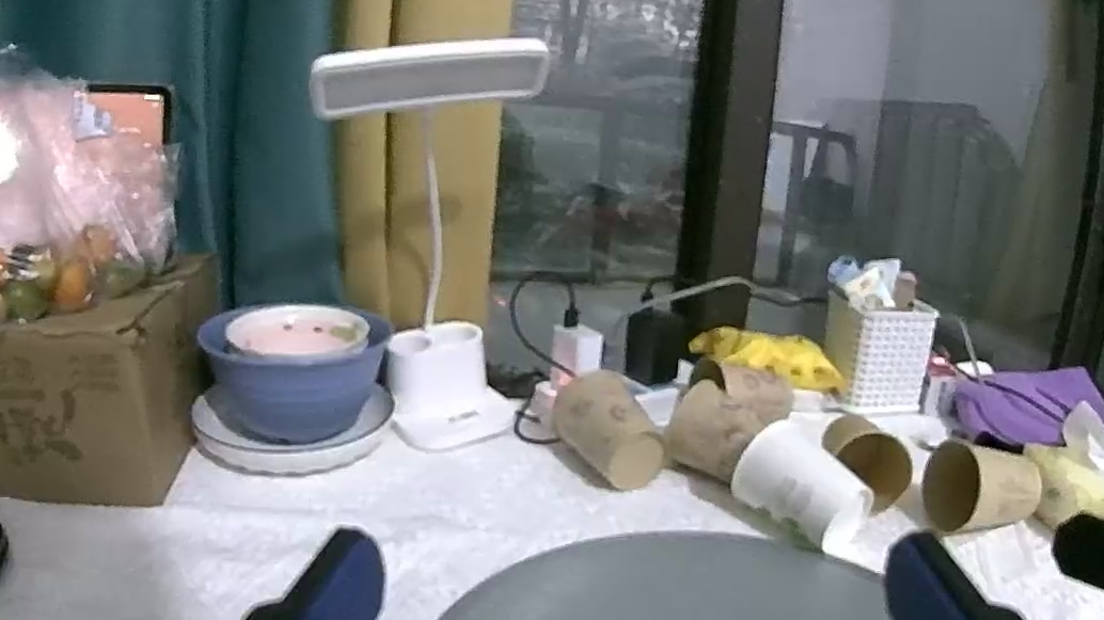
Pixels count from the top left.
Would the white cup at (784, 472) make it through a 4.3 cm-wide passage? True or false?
false

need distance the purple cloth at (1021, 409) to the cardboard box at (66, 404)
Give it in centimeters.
Just about 85.1 cm.

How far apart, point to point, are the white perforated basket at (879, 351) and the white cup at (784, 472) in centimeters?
Just about 27.9 cm.

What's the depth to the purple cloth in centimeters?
61.7 cm, roughly.

